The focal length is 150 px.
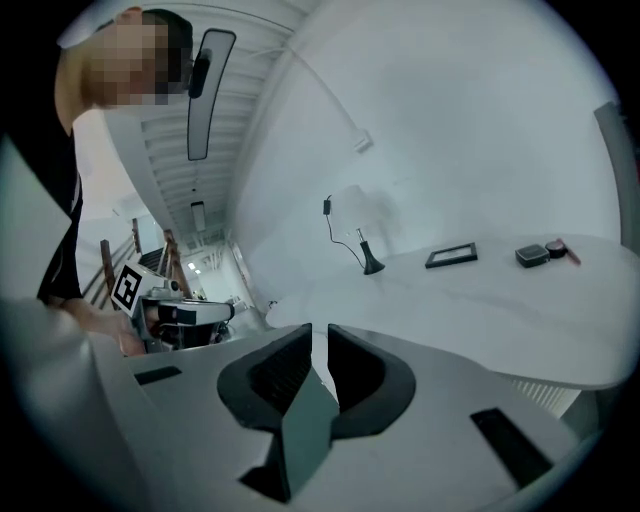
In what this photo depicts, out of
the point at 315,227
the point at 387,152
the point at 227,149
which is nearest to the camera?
the point at 387,152

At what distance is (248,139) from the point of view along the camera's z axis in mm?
1408

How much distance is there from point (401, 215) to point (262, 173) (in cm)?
137.6

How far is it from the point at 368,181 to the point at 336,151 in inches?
10.45

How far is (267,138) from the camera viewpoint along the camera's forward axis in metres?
1.15

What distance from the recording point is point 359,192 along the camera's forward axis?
0.56m

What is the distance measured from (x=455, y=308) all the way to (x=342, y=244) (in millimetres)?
758

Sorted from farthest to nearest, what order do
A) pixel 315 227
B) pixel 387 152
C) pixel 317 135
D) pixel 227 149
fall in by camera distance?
pixel 227 149 > pixel 315 227 > pixel 317 135 > pixel 387 152

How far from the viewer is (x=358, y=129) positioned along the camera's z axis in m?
0.61

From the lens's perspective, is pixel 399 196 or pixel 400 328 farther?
pixel 399 196

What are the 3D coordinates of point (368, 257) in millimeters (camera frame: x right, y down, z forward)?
(209, 23, 640)

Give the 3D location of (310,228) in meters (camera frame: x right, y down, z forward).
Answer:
(-0.075, -0.177, 1.115)

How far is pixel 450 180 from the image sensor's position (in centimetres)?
43.4

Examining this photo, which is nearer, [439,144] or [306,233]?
[439,144]

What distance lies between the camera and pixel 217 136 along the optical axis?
1301 mm

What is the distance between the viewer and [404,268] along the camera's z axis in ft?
1.67

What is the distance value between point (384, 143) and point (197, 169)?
2378 millimetres

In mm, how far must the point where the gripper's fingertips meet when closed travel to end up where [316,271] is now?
1136

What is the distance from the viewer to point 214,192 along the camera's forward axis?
232.0 centimetres

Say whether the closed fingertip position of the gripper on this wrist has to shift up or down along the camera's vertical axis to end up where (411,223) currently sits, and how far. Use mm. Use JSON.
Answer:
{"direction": "up", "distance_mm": 181}

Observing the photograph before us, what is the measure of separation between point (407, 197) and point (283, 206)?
1.01 meters

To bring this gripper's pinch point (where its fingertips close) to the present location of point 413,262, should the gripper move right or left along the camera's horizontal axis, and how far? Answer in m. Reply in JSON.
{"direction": "right", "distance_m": 0.358}

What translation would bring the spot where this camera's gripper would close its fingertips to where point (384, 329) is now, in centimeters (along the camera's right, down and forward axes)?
(13.2, 9.8, 15.6)

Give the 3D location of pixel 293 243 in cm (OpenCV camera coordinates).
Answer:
(-24.5, -7.9, 135.2)

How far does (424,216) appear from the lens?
556 millimetres

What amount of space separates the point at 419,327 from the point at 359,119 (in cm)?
86.2

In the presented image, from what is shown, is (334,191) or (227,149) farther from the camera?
(227,149)
